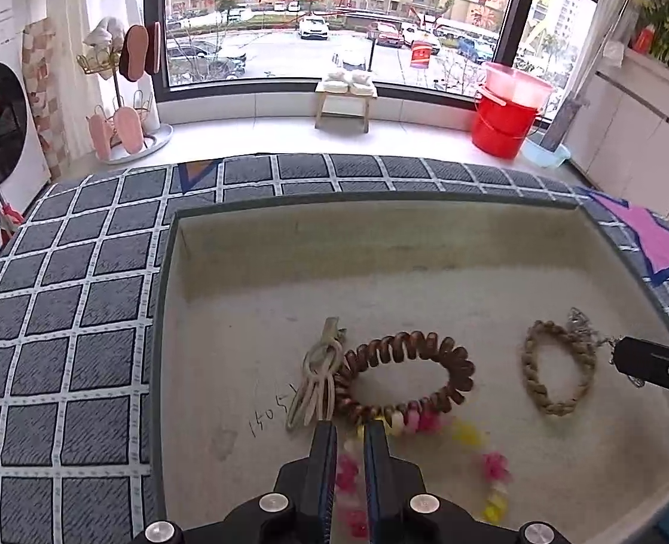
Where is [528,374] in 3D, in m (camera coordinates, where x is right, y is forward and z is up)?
(0.097, 0.160, -0.048)

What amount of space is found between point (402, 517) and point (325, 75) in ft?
5.979

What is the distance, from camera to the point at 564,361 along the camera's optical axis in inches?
6.77

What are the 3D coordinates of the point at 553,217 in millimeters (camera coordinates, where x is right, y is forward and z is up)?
(161, 240, 47)

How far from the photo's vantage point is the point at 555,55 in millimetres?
1547

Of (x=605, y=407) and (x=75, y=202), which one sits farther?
(x=75, y=202)

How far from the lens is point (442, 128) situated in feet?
6.017

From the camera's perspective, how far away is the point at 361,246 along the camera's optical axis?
0.212 metres

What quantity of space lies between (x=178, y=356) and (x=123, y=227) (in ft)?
0.432

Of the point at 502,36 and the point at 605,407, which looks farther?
the point at 502,36

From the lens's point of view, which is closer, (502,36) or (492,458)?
(492,458)

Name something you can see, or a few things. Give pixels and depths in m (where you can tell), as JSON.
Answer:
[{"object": "cream hair clip", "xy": [314, 380], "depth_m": 0.146}, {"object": "braided tan bracelet", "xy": [556, 368]}, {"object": "red bucket", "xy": [506, 119], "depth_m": 1.535}, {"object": "small stool", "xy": [320, 90], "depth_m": 1.538}, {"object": "brown coil bracelet", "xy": [404, 377]}, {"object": "shallow beige tray", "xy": [204, 311], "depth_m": 0.178}]

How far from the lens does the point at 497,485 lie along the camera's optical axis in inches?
4.72

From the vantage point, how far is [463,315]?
190mm

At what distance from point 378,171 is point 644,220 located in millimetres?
350

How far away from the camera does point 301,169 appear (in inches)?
11.10

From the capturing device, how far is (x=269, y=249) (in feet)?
0.661

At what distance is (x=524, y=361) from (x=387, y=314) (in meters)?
0.076
